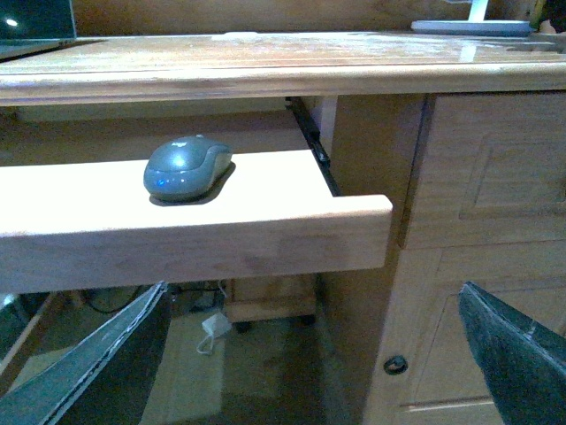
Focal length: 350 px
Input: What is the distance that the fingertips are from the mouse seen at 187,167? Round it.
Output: 0.17 meters
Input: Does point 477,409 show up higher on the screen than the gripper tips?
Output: no
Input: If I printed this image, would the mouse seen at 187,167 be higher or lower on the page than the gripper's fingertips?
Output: higher
